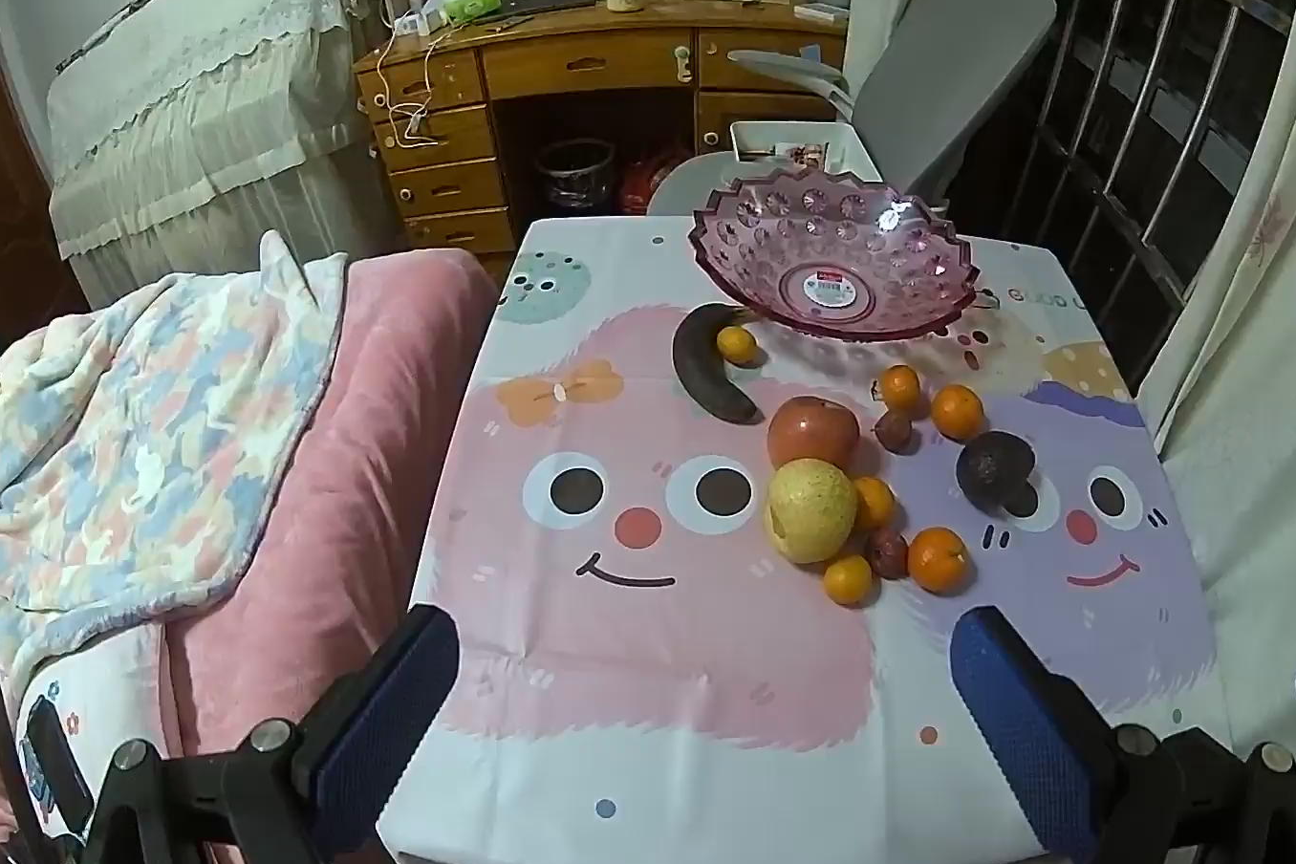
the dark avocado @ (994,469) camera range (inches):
16
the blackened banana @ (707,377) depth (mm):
480
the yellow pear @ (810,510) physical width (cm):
6
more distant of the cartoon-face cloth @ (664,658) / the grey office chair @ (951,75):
grey office chair
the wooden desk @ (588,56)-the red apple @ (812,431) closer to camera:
red apple
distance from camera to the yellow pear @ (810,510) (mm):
361
